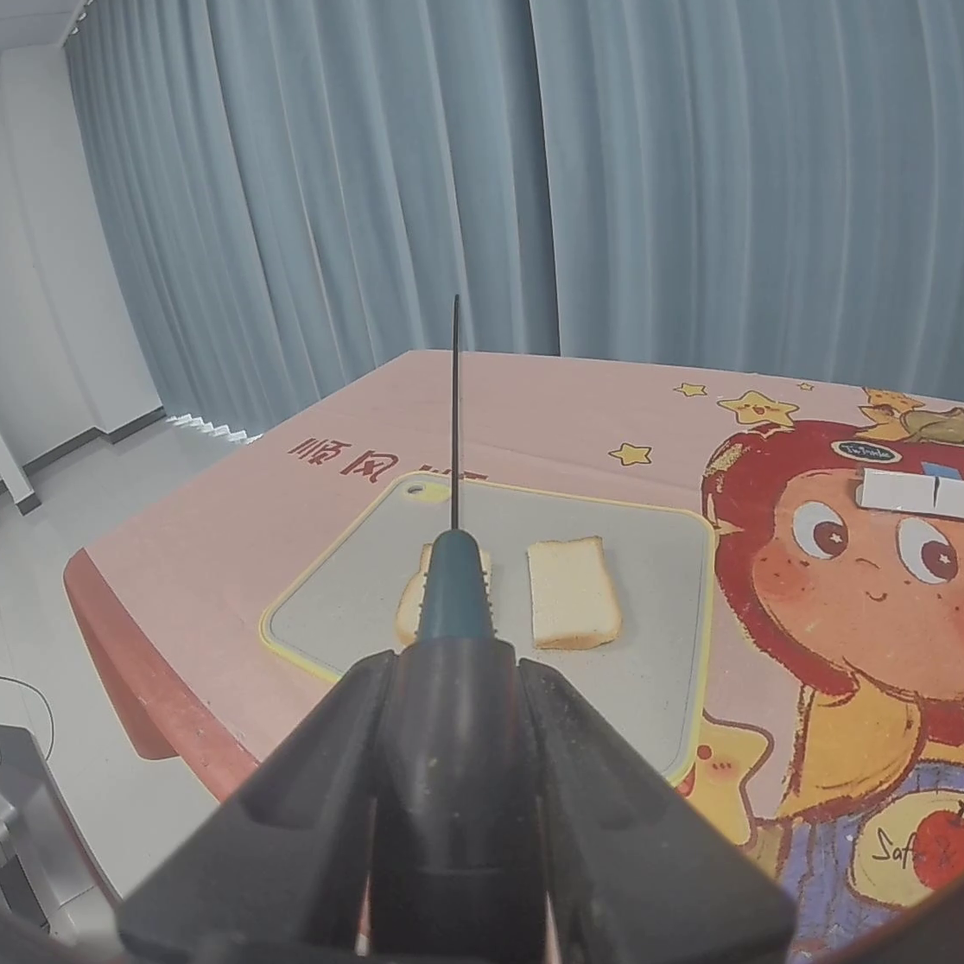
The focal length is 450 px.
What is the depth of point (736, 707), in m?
0.174
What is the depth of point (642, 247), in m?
0.915
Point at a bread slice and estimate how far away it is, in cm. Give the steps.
Pixel: (573, 597)
Edges: (531, 598), (615, 590)
Size in pixels = √((615 − 531)² + (598 − 590)²) = 84 px
True size ≈ 4.8 cm
Depth = focal length × true size / size in pixels = 450 × 4.8 / 84 = 25.7 cm
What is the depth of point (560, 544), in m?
0.279
